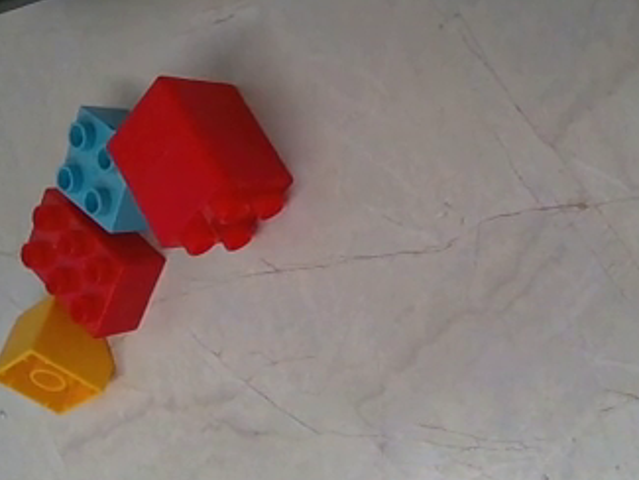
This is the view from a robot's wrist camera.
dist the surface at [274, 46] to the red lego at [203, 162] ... 46 mm
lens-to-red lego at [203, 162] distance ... 212 mm
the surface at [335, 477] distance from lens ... 232 mm
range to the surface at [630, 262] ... 177 mm
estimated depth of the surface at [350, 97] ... 219 mm
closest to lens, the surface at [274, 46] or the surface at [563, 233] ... the surface at [563, 233]
